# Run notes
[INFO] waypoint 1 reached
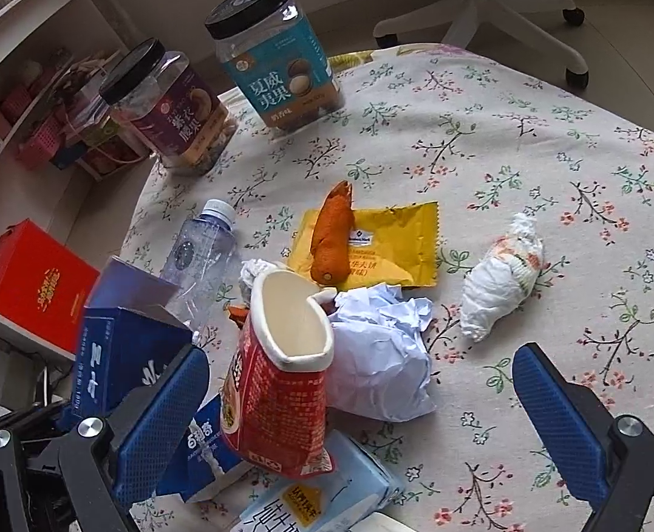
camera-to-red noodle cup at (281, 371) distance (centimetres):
13.4
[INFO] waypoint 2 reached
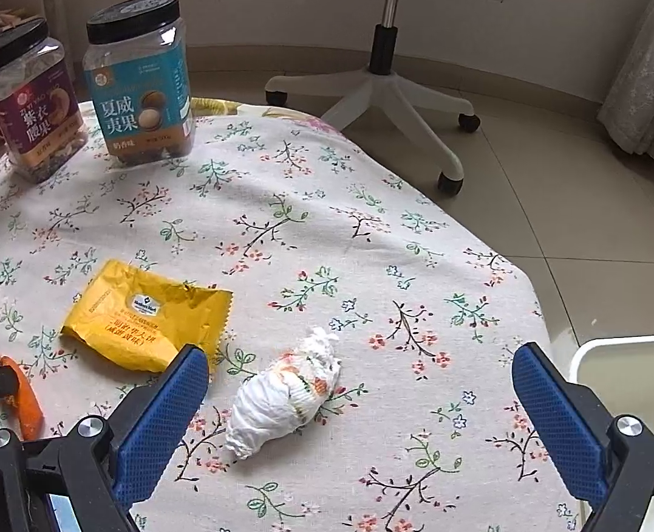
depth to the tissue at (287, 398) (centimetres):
18.7
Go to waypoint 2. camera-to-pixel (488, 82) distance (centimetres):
108.4
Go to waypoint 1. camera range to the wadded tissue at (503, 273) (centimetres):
20.4
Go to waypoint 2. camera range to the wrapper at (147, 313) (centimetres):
23.7
